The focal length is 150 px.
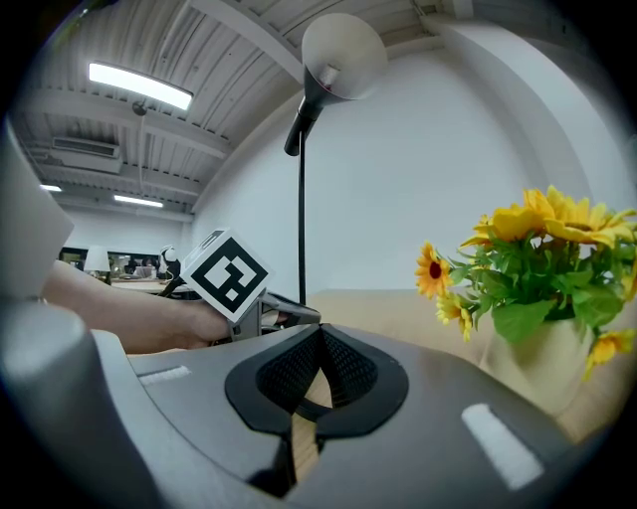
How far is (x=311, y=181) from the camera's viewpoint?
1.029 m

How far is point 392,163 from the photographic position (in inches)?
27.22

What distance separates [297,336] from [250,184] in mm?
1872

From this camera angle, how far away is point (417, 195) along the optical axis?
0.626 meters

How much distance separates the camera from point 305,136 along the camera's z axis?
271mm

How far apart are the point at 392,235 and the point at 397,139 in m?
0.547

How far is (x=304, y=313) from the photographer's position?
0.191 m

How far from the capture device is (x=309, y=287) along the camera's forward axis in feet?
3.315

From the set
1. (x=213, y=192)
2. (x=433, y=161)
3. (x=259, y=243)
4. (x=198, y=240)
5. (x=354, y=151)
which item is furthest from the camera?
(x=198, y=240)

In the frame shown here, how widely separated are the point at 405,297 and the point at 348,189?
66.0cm

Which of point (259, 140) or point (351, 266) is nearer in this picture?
point (351, 266)

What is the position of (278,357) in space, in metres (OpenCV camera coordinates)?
(-0.019, 0.050, 0.061)

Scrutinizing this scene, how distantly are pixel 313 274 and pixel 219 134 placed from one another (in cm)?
291.2

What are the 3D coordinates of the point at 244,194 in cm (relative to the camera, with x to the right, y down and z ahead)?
(-90.2, -68.6, 164.7)

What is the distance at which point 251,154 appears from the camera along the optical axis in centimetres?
164.1

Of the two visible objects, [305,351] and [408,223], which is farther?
[408,223]

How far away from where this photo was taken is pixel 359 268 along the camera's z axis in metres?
0.802

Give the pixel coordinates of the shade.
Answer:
(344,49)
